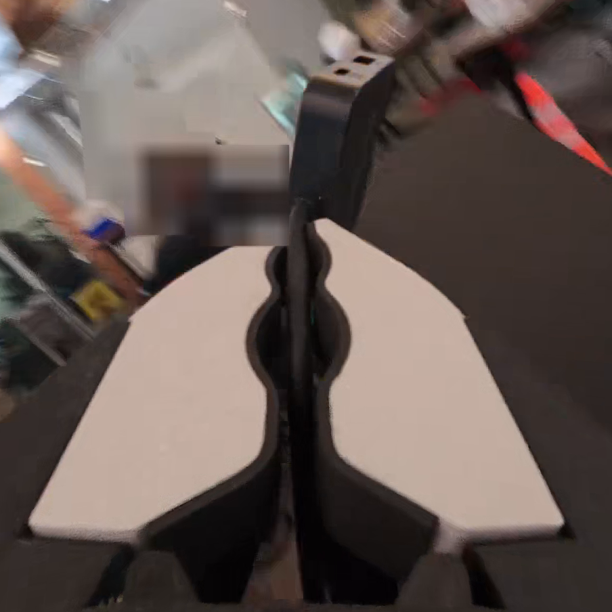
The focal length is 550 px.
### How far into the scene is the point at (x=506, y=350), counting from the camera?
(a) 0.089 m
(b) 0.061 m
(a) 0.089 m

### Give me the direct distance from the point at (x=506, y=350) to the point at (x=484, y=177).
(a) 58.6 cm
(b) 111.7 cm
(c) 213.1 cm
(a) 58.6 cm

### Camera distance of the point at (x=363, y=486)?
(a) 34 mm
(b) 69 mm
(b) 69 mm

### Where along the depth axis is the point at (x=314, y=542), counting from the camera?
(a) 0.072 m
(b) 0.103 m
(b) 0.103 m

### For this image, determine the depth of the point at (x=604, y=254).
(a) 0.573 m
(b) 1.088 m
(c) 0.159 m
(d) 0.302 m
(a) 0.573 m

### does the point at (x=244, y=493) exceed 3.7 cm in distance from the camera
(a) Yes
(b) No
(a) Yes

